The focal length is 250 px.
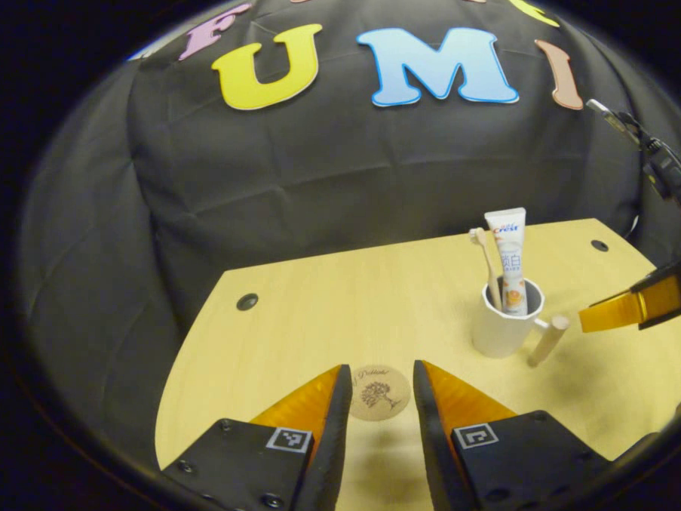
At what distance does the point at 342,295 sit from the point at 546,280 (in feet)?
1.45

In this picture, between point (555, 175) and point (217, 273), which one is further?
point (217, 273)

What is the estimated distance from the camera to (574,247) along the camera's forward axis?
0.40 meters

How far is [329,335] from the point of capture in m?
0.41

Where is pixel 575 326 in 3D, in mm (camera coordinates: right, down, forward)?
(397, 139, 241)

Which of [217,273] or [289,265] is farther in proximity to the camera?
[217,273]

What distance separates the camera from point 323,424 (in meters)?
0.08

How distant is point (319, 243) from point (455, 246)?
0.40 metres

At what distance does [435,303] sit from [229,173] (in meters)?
0.67

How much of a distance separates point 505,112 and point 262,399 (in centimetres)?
92.8

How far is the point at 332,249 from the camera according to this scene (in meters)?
0.74

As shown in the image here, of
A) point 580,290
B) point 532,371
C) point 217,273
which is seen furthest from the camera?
point 217,273

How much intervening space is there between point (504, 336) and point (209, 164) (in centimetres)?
83.3

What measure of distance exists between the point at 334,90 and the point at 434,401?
680 millimetres

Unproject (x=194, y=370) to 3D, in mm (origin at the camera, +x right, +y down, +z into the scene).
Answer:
(-321, 263, 381)

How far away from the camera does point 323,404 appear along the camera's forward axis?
9.3 cm

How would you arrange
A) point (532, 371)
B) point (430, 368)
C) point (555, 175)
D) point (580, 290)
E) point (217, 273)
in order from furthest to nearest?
point (217, 273) > point (555, 175) > point (580, 290) > point (532, 371) > point (430, 368)

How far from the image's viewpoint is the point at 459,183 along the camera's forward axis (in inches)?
22.72

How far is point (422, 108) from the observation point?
1.554 feet

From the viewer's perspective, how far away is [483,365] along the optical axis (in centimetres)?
27.1

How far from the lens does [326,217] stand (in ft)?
2.23

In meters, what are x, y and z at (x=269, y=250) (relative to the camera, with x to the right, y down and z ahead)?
(-0.233, -0.020, 0.760)
